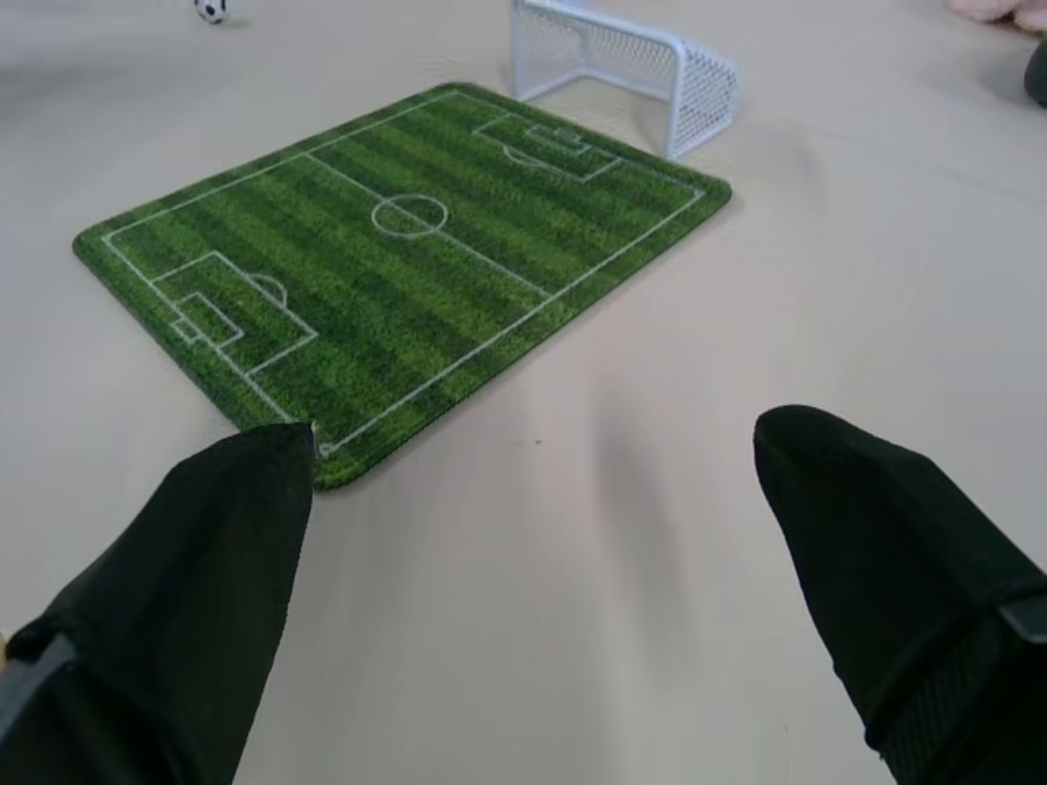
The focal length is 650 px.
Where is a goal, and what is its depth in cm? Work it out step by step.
Position in the image: (619, 69)
Opposite edges: (510, 33), (731, 120)
Size in pixels = √((731 − 510)² + (120 − 33)²) = 238 px
Physical size ≈ 13.1 cm
Depth = focal length × physical size / size in pixels = 650 × 13.1 / 238 = 35.8 cm
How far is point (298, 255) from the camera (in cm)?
27.6
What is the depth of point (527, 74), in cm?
40.3
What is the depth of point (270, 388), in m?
0.221
